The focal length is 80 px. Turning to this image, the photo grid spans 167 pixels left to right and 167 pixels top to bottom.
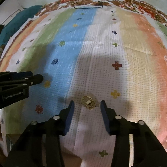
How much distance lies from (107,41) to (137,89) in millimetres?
134

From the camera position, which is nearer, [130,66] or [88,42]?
[130,66]

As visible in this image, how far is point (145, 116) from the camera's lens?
0.343ft

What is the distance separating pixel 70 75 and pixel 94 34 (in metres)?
0.138

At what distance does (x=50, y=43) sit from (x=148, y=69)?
279mm

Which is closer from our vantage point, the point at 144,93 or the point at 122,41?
the point at 144,93

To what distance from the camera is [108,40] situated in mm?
174

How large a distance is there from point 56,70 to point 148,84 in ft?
0.660

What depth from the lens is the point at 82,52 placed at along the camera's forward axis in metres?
0.172

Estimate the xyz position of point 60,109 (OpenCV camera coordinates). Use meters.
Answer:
(-0.044, 0.049, 0.137)

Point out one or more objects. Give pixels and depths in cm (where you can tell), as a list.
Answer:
- box [9,141]
- striped cloth [133,57]: 14.7 cm
- teal cushion [15,21]

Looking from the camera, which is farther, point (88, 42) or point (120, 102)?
point (88, 42)

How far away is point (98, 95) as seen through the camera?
0.134 m

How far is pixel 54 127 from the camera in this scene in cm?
6.2

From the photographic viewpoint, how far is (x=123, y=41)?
6.57 inches

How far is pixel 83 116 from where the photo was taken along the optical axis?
126 millimetres

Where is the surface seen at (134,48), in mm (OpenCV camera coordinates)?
(128, -91, 156)

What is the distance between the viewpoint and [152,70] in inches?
5.13
